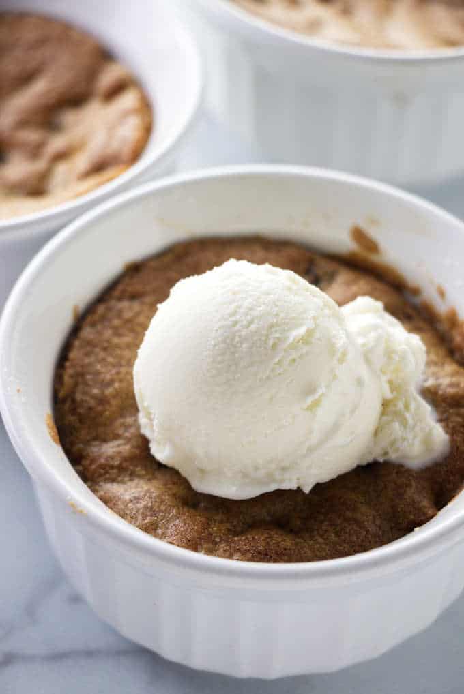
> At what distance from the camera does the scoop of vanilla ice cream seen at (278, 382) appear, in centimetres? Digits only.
28.8
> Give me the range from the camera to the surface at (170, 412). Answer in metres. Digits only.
0.295
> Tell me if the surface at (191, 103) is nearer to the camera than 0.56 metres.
yep
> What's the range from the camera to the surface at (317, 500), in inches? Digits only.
11.7
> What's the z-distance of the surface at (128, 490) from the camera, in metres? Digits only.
0.296
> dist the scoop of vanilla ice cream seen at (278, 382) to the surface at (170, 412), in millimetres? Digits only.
24
